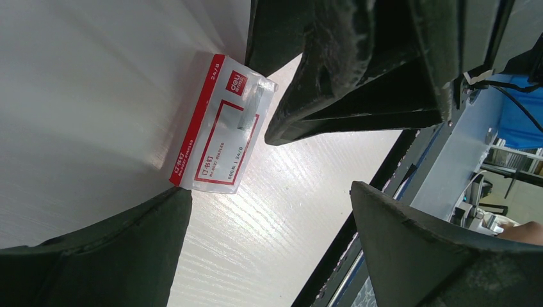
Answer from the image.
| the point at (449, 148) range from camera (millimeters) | 501 |
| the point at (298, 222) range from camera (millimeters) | 241 |
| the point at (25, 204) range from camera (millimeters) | 106 |
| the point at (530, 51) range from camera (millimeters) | 390 |
